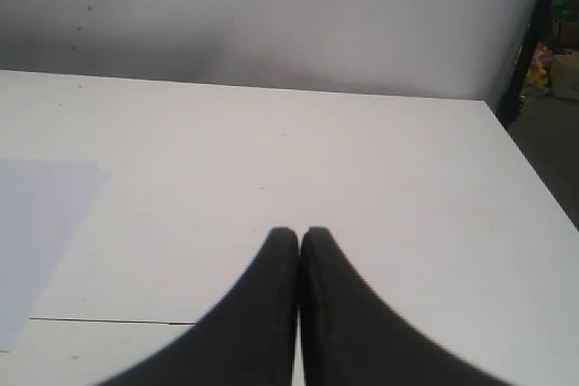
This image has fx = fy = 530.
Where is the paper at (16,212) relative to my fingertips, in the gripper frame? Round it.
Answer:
left by 23 cm, down by 14 cm, forward by 31 cm
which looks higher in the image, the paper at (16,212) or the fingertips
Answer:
the paper at (16,212)
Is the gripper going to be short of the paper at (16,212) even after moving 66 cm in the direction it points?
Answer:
no
